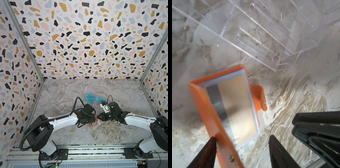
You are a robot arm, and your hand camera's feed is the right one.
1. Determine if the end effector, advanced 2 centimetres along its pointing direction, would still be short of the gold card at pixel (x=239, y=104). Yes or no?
Yes.
